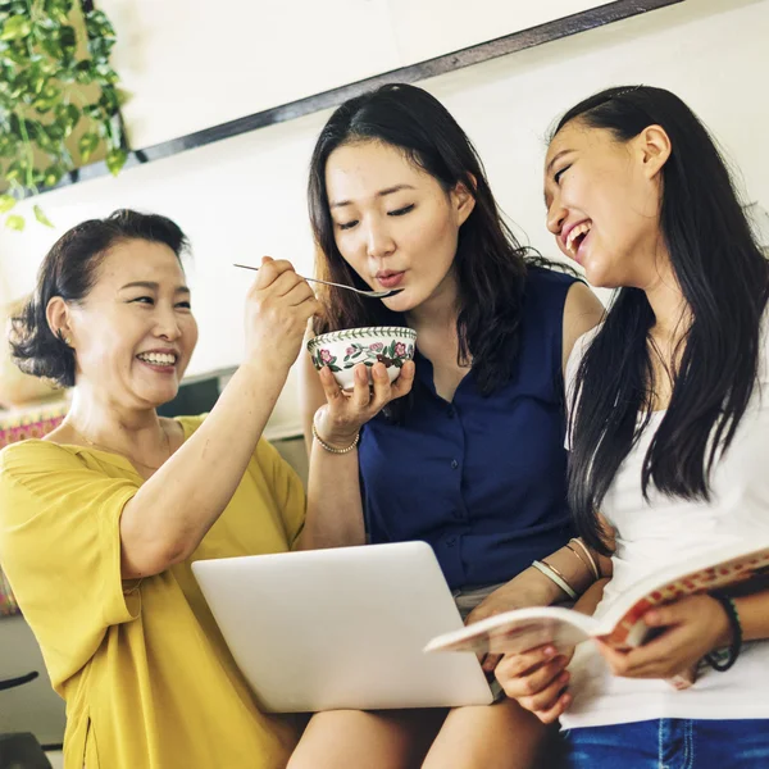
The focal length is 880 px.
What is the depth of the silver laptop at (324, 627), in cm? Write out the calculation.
Edge pixels: (192, 565), (492, 700)
True size ≈ 35.0 cm
Apparent size = √((492 − 192)² + (700 − 565)²) = 329 px
Distance from the camera = focal length × true size / apparent size = 880 × 35.0 / 329 = 93.6 cm
